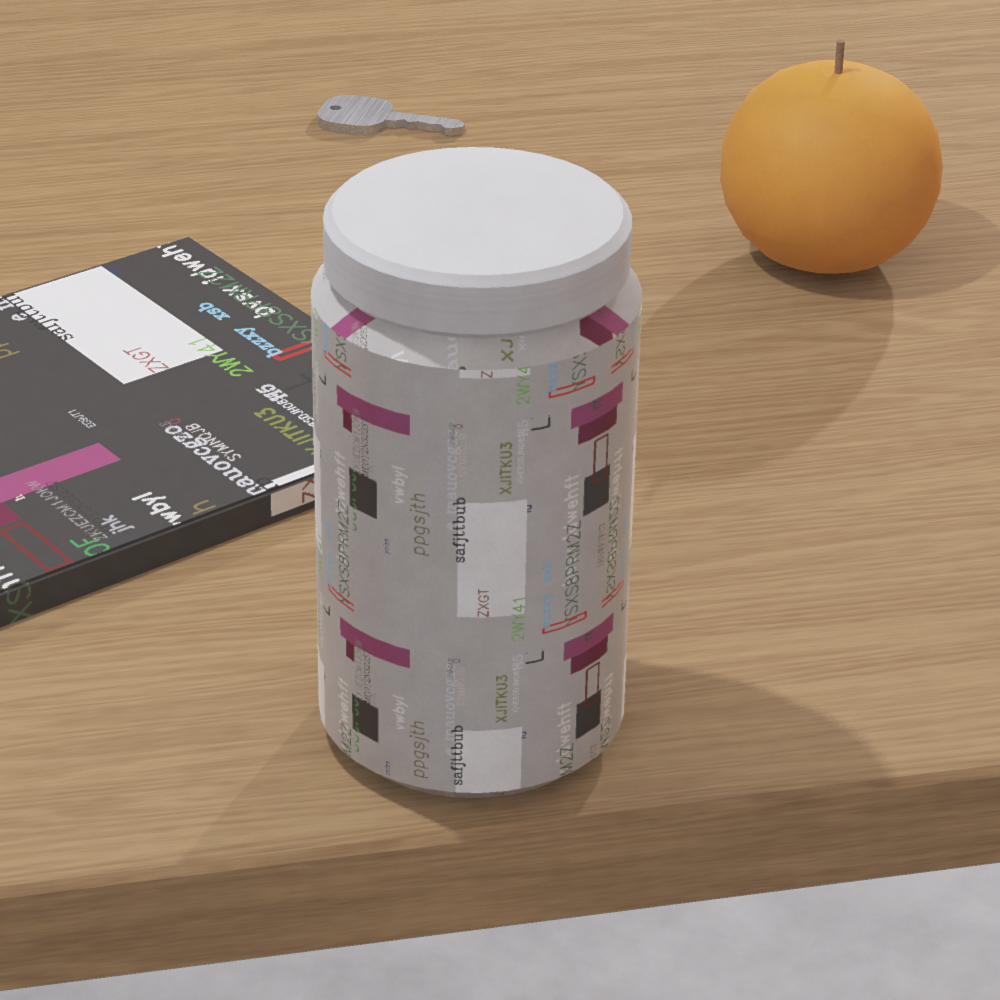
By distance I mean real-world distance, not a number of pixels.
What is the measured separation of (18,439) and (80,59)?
11.20 inches

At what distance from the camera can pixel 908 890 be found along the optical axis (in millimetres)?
2062

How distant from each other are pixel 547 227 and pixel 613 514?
0.07 meters

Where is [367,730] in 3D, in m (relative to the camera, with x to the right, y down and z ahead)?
(-0.031, 0.053, 0.700)

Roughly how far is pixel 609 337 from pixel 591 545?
0.05 meters

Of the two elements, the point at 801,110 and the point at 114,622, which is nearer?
the point at 114,622

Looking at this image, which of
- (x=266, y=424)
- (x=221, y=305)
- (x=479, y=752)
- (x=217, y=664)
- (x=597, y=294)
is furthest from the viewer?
(x=221, y=305)

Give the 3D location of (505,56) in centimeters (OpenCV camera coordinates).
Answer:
(0.2, -15.8, 107.9)

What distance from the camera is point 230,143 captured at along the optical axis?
1013mm

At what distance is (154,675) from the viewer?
2.450 ft

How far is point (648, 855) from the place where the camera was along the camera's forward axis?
0.71 m

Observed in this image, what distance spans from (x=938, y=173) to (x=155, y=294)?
0.782ft

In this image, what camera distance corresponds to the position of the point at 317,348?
0.67 meters

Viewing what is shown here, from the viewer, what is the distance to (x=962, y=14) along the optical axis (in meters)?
1.12

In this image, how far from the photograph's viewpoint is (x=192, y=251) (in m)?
0.92

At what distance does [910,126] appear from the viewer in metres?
0.91

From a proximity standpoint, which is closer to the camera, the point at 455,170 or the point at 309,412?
the point at 455,170
